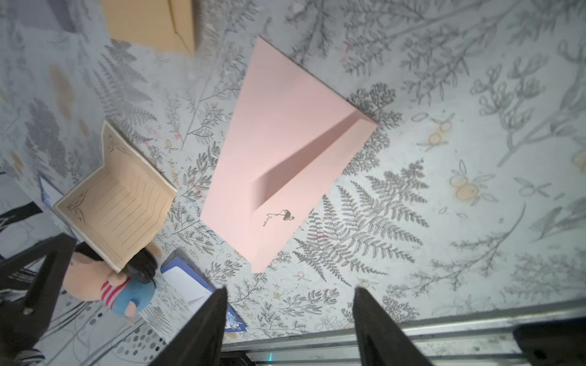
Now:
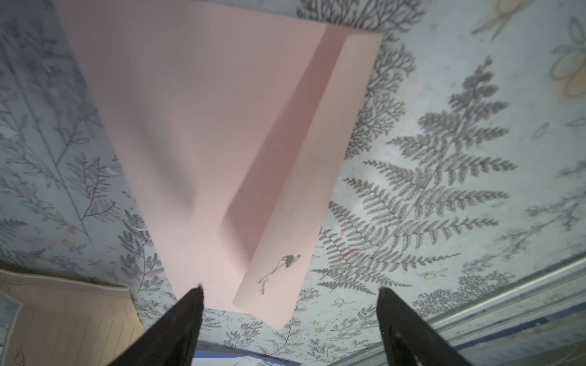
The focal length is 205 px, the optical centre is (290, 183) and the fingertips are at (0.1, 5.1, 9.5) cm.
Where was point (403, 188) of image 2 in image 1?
[366, 207]
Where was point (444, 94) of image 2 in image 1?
[399, 165]
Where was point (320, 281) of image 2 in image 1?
[296, 249]
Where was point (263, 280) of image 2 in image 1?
[269, 215]
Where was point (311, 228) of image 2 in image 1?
[307, 204]
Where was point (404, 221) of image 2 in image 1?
[360, 230]
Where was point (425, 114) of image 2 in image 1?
[388, 171]
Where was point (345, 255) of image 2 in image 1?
[319, 237]
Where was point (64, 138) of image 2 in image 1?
[214, 92]
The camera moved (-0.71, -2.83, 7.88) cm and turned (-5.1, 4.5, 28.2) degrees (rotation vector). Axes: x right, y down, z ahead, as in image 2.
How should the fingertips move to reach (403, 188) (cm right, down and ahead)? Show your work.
Match in image 1: (366, 207)
Lens distortion: small
With the camera's turn undone = (366, 207) rotated by (5.1, -4.5, -28.2) degrees = (347, 155)
Parallax in x = 347 - 403 = -56 px
Pixels from centre = 347 - 290 = 57 px
Depth = (focal length · move right - pixels from centre · move ahead) / parallax = (205 · (-0.71) - 57 · 7.88) / (-56) = (-145.55 - 449.16) / (-56) = -594.71 / (-56) = 10.6 cm
Right of the camera = (x - centre x) · depth / focal length = (403 - 290) · 10.6 / 205 = 5.8 cm
Down from the camera = (y - centre y) · depth / focal length = (188 - 183) · 10.6 / 205 = 0.3 cm
Offset = (right, down, depth) - fingertips = (5.8, 0.3, 10.6) - (0.1, 5.1, 9.5) = (5.7, -4.8, 1.1) cm
Would the fingertips close on that exact spot? no
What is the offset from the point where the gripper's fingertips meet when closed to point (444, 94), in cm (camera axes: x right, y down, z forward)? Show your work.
Match in image 1: (399, 165)
Lens distortion: small
With the camera's turn undone = (399, 165) rotated by (5.1, -4.5, -28.2) degrees = (357, 103)
Parallax in x = 357 - 444 = -87 px
Pixels from centre = 357 - 290 = 67 px
Depth = (focal length · move right - pixels from centre · move ahead) / parallax = (205 · (-0.71) - 67 · 7.88) / (-87) = (-145.55 - 527.96) / (-87) = -673.51 / (-87) = 7.7 cm
Right of the camera ≈ 5.9 cm
Down from the camera ≈ -3.1 cm
Offset = (right, down, depth) - fingertips = (5.9, -3.1, 7.7) - (0.1, 5.1, 9.5) = (5.8, -8.2, -1.8) cm
Would the fingertips close on that exact spot? no
